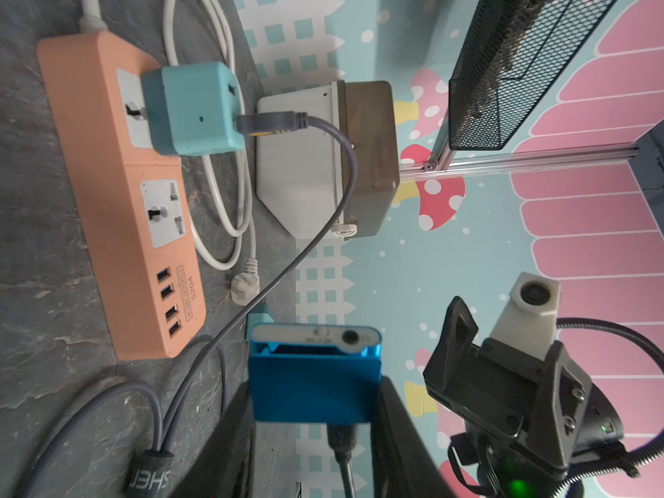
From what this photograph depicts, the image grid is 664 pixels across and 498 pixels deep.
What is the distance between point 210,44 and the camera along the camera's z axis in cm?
28.5

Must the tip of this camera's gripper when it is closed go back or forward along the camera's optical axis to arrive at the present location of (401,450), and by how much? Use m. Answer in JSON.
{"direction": "back", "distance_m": 0.033}

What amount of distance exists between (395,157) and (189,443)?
0.392m

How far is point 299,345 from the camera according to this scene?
0.083 meters

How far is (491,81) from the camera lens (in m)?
0.387

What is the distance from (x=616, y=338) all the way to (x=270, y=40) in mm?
942

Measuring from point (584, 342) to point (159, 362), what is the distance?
867 millimetres

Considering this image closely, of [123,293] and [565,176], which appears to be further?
[565,176]

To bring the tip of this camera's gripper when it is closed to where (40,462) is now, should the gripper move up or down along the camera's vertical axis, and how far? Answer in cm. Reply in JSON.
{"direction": "down", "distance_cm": 3.3}

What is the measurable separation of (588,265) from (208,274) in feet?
2.919

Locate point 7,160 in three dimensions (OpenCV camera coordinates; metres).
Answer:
(-0.129, -0.033, 0.099)

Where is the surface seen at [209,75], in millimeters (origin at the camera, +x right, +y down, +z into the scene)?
(-63, -83, 135)

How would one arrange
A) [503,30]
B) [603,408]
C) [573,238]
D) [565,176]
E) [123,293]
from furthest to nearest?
[565,176], [573,238], [503,30], [603,408], [123,293]

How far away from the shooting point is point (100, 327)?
13.8cm

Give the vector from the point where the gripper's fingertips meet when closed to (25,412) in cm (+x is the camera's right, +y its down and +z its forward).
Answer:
(-11.4, 1.3, 0.6)

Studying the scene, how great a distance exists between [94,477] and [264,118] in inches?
7.54

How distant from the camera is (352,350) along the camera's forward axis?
0.081 meters

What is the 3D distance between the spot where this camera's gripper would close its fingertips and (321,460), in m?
0.694

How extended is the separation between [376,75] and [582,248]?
66.0cm

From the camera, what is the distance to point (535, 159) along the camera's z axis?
817 millimetres

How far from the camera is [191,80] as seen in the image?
0.135 m

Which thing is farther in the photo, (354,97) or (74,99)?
(354,97)

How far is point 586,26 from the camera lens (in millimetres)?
305

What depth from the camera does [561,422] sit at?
0.191 meters

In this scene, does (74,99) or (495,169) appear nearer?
(74,99)

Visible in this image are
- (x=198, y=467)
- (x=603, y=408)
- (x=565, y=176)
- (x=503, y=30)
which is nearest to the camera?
(x=198, y=467)

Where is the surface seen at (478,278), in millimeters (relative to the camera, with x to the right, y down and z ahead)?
(370, 69, 750)
